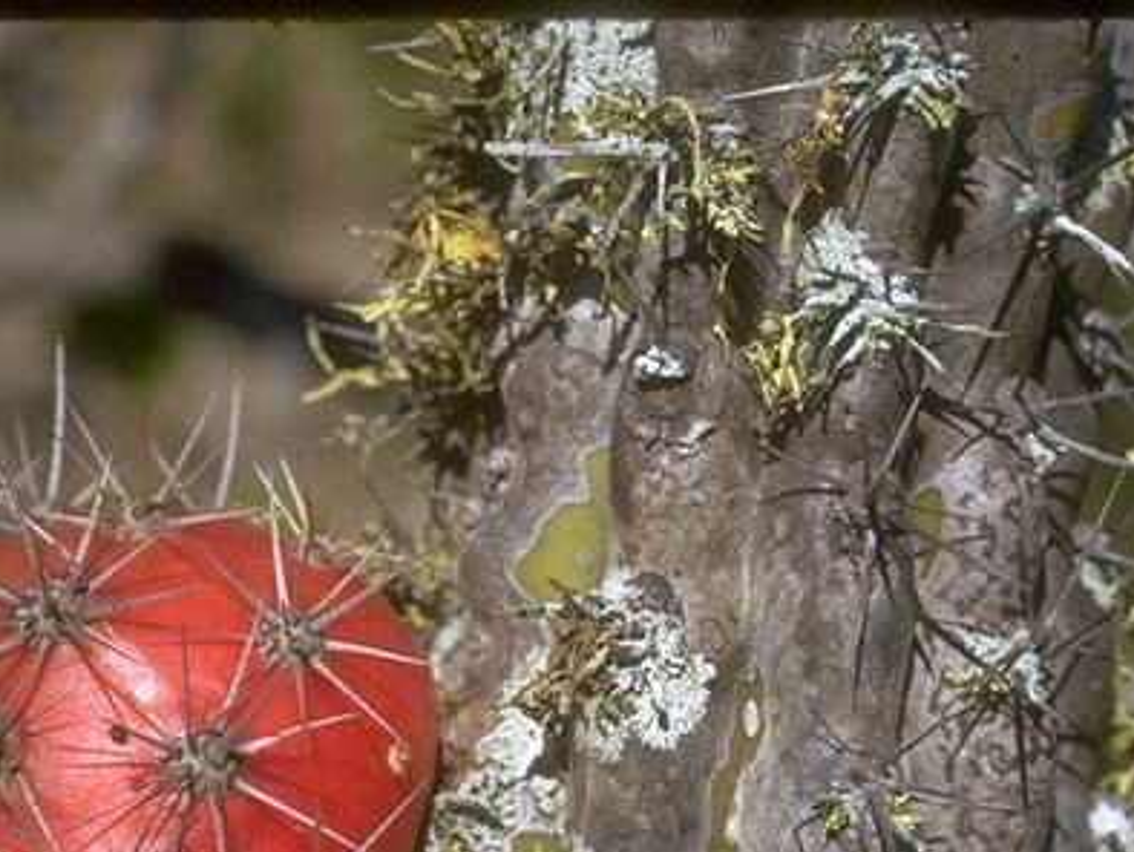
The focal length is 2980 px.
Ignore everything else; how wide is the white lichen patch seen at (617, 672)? 14 mm
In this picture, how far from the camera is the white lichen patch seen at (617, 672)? 252 mm
